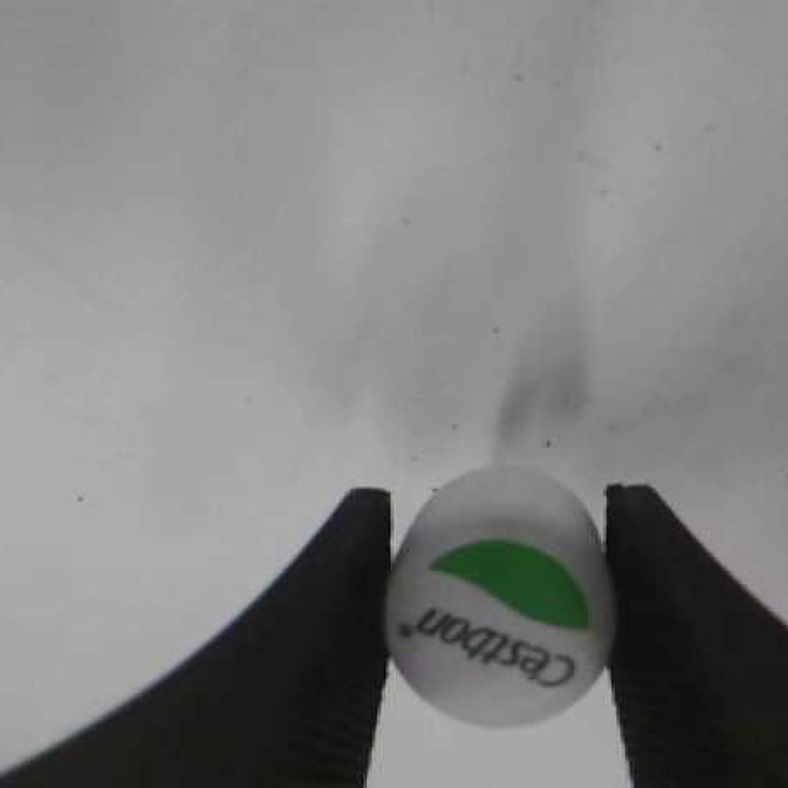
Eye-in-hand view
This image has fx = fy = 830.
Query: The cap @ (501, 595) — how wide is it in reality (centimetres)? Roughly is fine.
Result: About 3cm.
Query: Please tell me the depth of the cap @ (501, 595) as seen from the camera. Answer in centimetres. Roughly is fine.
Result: It's about 10cm away.
